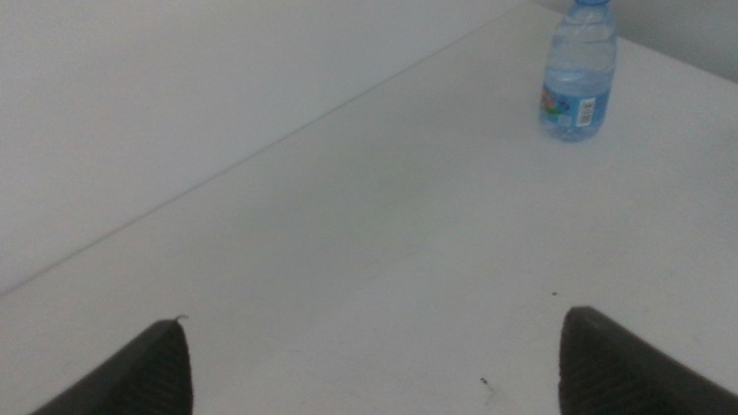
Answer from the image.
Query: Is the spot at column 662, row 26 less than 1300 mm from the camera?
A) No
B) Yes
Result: B) Yes
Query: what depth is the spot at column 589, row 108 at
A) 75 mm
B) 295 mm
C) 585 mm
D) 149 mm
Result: C) 585 mm
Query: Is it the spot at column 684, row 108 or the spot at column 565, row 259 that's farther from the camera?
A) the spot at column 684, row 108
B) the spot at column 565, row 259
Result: A) the spot at column 684, row 108
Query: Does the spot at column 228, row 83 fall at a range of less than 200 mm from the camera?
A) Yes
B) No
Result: B) No
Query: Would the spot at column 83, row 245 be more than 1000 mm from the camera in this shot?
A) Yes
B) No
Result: B) No
